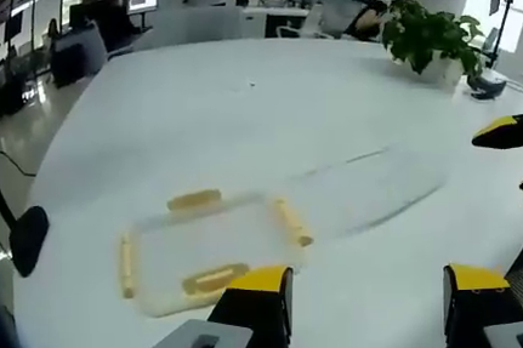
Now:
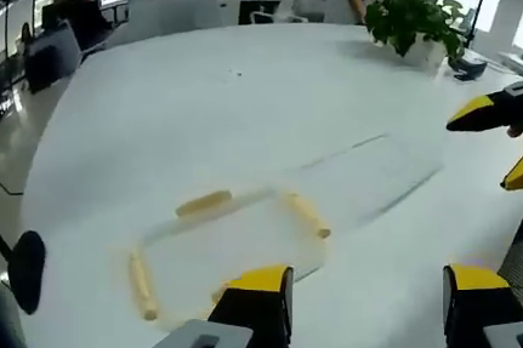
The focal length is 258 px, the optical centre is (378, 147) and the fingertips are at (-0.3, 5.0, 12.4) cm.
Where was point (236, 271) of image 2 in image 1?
[215, 265]
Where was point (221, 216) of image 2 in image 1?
[208, 215]
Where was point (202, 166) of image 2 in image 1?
[201, 167]
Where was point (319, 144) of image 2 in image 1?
[320, 155]
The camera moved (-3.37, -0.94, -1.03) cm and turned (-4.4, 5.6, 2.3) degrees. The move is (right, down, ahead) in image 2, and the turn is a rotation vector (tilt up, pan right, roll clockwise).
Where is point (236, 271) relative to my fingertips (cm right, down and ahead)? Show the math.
Match in image 1: (215, 265)
Lens distortion: too large to triangulate
Depth by eye ≈ 18.2 cm
Right of the camera ≈ -12.5 cm
Down from the camera ≈ 10.9 cm
Offset = (right, down, depth) − fingertips = (-12.5, 10.9, 18.2) − (-0.3, 5.0, 12.4) = (-12.2, 5.9, 5.8) cm
Between the fingers? no
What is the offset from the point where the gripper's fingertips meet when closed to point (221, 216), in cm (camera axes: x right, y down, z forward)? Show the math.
Match in image 1: (208, 215)
Lens distortion: too large to triangulate
Depth by eye ≈ 22.1 cm
Right of the camera ≈ -16.1 cm
Down from the camera ≈ 7.1 cm
Offset = (right, down, depth) − fingertips = (-16.1, 7.1, 22.1) − (-0.3, 5.0, 12.4) = (-15.8, 2.1, 9.7) cm
Between the fingers? no
